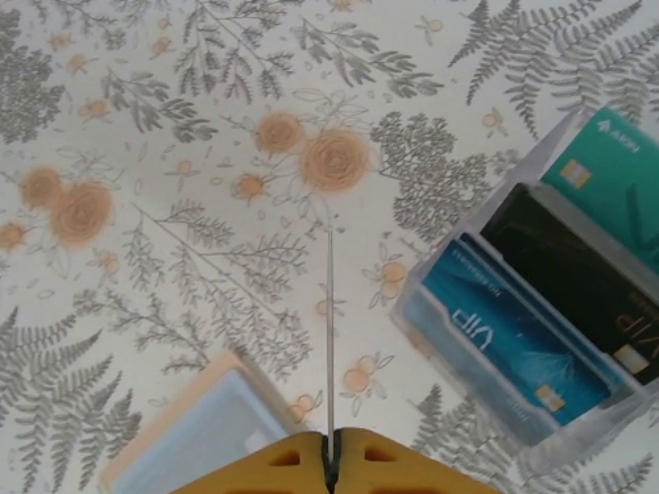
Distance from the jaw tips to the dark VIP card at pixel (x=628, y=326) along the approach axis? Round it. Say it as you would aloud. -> ten centimetres
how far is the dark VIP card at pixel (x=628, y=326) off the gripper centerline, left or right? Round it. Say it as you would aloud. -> twelve centimetres right
